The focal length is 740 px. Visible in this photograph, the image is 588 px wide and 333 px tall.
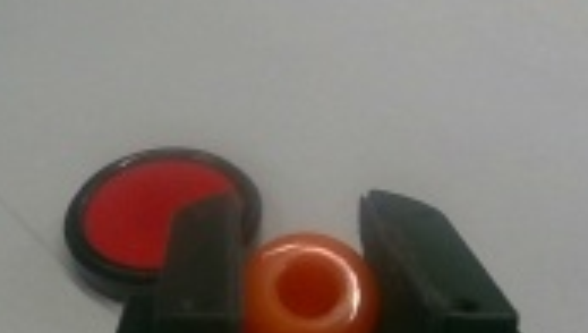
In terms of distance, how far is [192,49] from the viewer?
364mm

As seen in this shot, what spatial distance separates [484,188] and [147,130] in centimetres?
13.9

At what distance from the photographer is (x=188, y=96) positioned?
33.2cm

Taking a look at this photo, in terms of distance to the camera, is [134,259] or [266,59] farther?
[266,59]

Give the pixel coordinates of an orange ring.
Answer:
(307, 300)

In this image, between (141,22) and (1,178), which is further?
(141,22)

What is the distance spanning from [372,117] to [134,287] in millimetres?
134

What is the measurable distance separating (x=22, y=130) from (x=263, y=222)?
121mm

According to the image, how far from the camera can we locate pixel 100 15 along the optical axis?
1.283ft

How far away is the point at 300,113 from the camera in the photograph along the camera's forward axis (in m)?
0.322

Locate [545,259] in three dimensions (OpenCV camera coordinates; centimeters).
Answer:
(8.4, 3.2, 25.4)

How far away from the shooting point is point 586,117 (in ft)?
1.041

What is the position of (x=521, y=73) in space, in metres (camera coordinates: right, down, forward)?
(0.101, -0.041, 0.344)

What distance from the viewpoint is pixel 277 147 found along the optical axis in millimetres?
304

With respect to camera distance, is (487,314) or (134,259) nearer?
(487,314)

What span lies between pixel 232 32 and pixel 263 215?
13.5 cm

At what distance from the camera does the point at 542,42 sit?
1.194ft

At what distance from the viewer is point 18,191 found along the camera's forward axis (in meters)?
0.285
